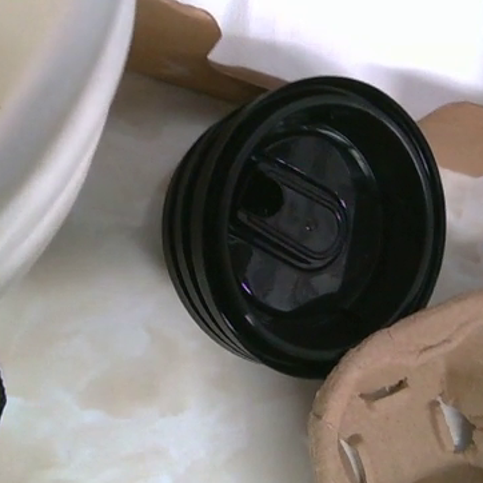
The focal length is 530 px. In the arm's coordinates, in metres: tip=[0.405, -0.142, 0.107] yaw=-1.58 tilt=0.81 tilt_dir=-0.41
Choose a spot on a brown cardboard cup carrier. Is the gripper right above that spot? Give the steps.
Brown cardboard cup carrier: pixel (410, 464)
Spot straight below the gripper: (153, 357)
Error right in the image ~ 0.098 m
Error up in the image ~ -0.040 m
Image right, in the arm's axes = (cos(yaw), sin(yaw)) = (cos(-1.58), sin(-1.58)) = (-0.009, -1.000)
Image up, in the arm's axes = (-sin(yaw), cos(yaw)) = (1.000, -0.009)
Move = error right * image right + error up * image up = 0.098 * (-0.009, -1.000) + (-0.040) * (1.000, -0.009) = (-0.041, -0.098) m
Target = tip + move = (0.405, -0.142) + (-0.041, -0.098) = (0.364, -0.240) m
Length of the move = sqrt((-0.041)**2 + (-0.098)**2) = 0.106 m
Lined up (within 0.02 m)? 0.106 >= 0.02, so no
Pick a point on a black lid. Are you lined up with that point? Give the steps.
Black lid: pixel (306, 220)
Spot straight below the gripper: (153, 357)
Error right in the image ~ 0.046 m
Error up in the image ~ 0.046 m
Image right, in the arm's axes = (cos(yaw), sin(yaw)) = (cos(-1.58), sin(-1.58)) = (-0.009, -1.000)
Image up, in the arm's axes = (-sin(yaw), cos(yaw)) = (1.000, -0.009)
Move = error right * image right + error up * image up = 0.046 * (-0.009, -1.000) + 0.046 * (1.000, -0.009) = (0.046, -0.046) m
Target = tip + move = (0.405, -0.142) + (0.046, -0.046) = (0.451, -0.188) m
Length of the move = sqrt(0.046**2 + (-0.046)**2) = 0.065 m
Lined up (within 0.02 m)? 0.065 >= 0.02, so no
